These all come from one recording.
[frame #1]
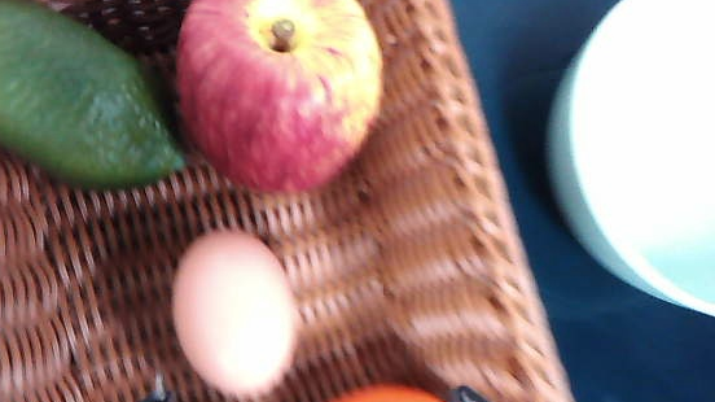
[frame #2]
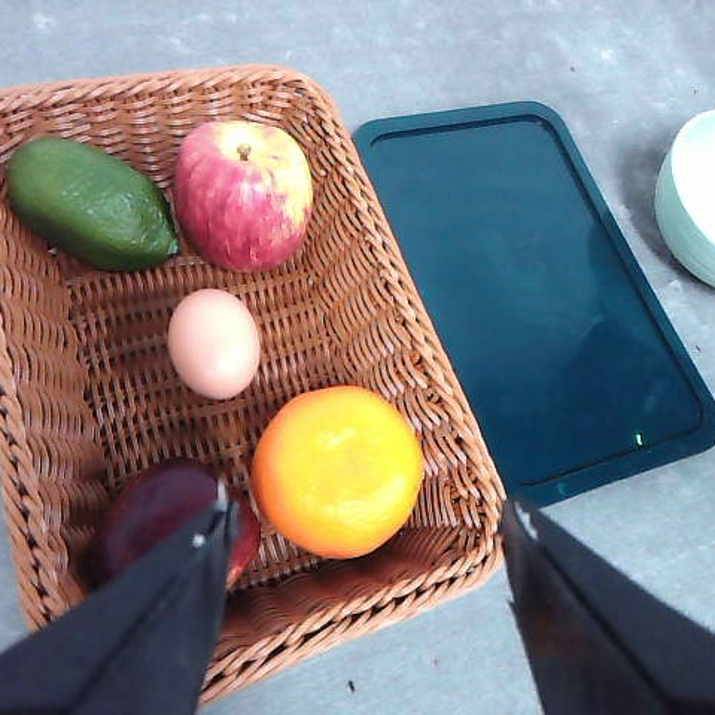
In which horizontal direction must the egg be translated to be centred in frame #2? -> right
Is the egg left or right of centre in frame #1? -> left
